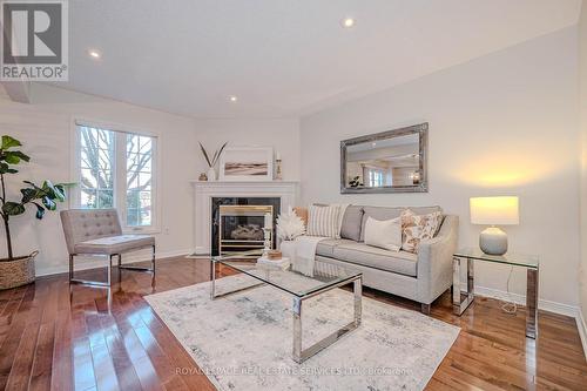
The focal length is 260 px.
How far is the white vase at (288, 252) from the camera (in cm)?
338.7
